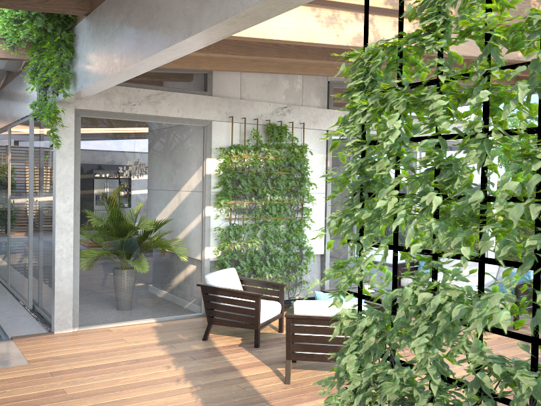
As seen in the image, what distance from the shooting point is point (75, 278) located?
692 centimetres

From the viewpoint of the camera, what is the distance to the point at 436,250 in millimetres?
2078

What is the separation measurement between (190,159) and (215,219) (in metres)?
0.90

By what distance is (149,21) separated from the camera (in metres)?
4.21

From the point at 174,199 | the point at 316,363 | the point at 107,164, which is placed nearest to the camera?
the point at 316,363

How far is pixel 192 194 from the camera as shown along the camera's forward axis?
7753 mm

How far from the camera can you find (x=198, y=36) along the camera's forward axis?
3607mm

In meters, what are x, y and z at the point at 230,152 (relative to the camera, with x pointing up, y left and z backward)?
(0.69, 0.55, -7.90)

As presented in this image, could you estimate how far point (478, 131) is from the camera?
6.19ft

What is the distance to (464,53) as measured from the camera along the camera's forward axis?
23.5ft

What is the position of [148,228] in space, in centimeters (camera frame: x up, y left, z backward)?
(-33, 156, -744)

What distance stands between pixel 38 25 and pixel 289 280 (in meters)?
4.78

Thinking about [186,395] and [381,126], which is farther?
[186,395]

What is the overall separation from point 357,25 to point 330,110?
2714 millimetres

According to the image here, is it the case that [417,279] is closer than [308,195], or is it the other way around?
[417,279]

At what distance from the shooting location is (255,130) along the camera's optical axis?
26.1 feet

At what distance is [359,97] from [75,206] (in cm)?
531

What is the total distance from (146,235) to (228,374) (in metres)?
2.59

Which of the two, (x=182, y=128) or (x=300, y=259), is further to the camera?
(x=300, y=259)

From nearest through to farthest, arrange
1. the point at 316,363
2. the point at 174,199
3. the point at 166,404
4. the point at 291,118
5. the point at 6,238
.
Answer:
the point at 166,404
the point at 316,363
the point at 174,199
the point at 291,118
the point at 6,238

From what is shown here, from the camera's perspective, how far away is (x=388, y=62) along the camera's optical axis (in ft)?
7.31

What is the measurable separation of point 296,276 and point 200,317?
1576 mm

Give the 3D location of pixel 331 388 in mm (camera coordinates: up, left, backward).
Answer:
(-795, -263, -2496)
